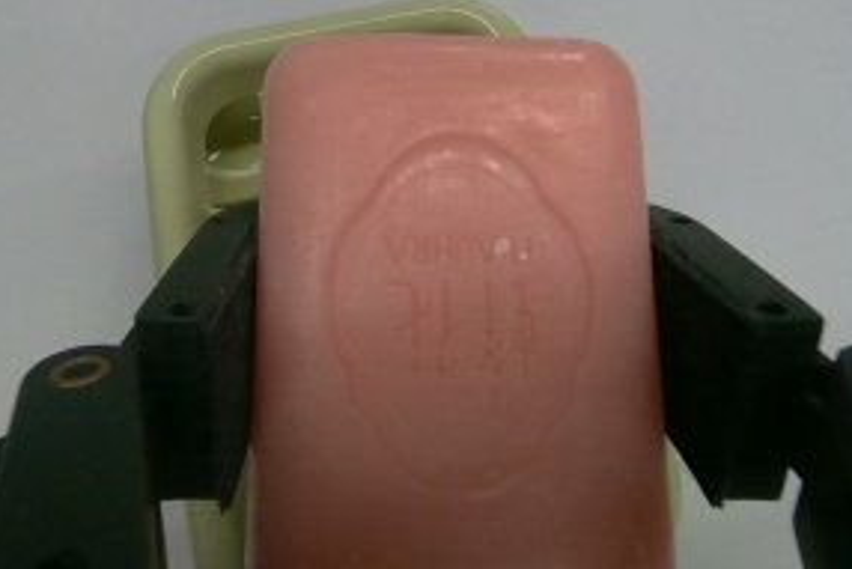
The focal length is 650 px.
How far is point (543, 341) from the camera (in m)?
0.078
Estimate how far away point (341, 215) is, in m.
0.080
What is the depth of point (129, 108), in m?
0.170
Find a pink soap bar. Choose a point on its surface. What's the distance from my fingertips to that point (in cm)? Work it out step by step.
Where the fingertips would meet: pixel (430, 254), depth ≈ 11.4 cm
Pink soap bar: pixel (460, 427), depth ≈ 7.6 cm
Forward = object depth − fingertip depth = 7.6 − 11.4 = -3.8 cm
Right of the fingertips ≈ 0.0 cm
Down from the fingertips ≈ 1.8 cm
Total distance = √(forward² + right² + down²) = √((-3.8)² + 0.0² + 1.8²) = 4.2 cm
